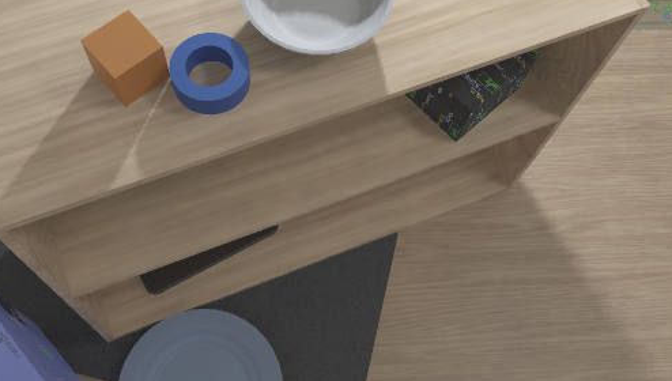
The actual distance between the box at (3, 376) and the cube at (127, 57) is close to 26.8 cm.
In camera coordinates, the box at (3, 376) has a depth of 55.3 cm.
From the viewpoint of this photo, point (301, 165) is 67.7 cm away.
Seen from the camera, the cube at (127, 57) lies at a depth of 46.5 cm.
